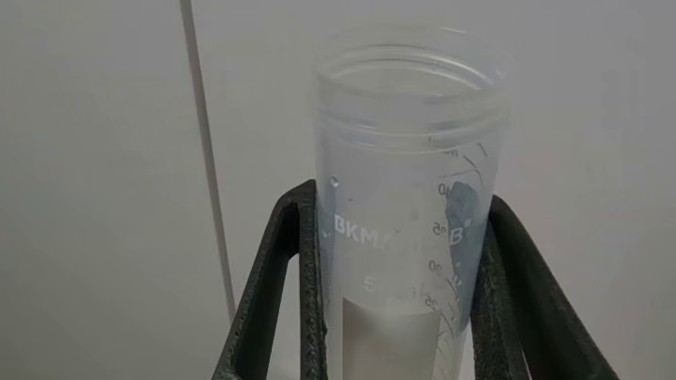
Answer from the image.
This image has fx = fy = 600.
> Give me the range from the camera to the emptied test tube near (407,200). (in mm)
approx. 98 mm
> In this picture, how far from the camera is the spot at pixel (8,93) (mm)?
approx. 353 mm
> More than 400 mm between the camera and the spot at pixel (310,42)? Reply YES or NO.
NO
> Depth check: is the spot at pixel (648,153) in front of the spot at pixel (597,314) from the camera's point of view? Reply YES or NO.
YES
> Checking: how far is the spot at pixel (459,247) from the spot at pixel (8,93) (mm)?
approx. 334 mm
